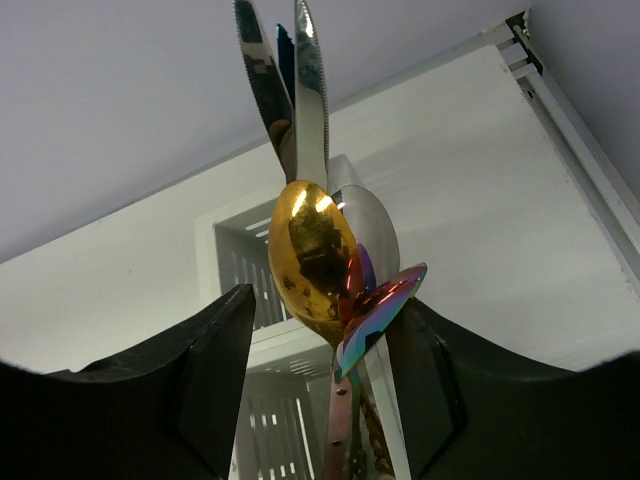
**Pixel <454, 97> to the ribbed pale rail at <565, 100>, how far, in cm?**
Somewhere around 9.8 cm.

**Say the depth of the ribbed pale rail at <565, 100>. In cm, please.**
35.2 cm, roughly.

**Camera distance of pixel <378, 97>, in cm?**
Maybe 39.7 cm.

